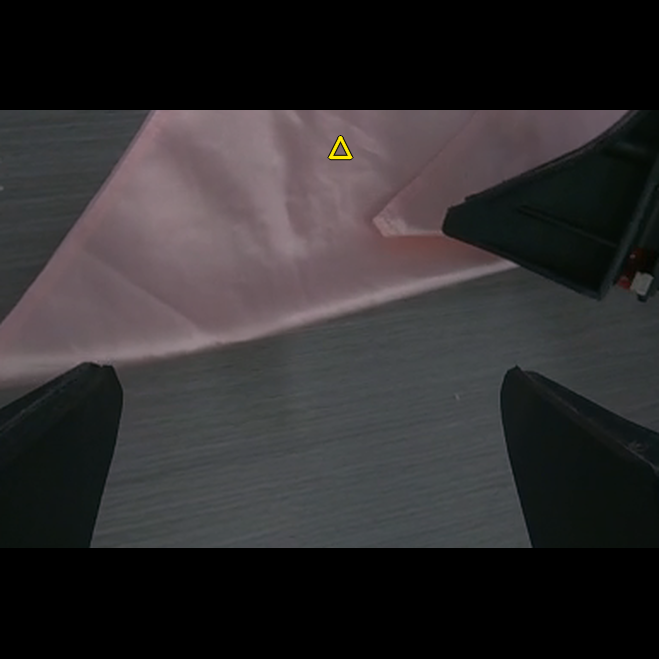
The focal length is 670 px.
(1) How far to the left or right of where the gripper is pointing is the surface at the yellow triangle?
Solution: right by 1.4 cm
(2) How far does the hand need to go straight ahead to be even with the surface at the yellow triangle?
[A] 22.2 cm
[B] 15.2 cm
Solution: [A] 22.2 cm
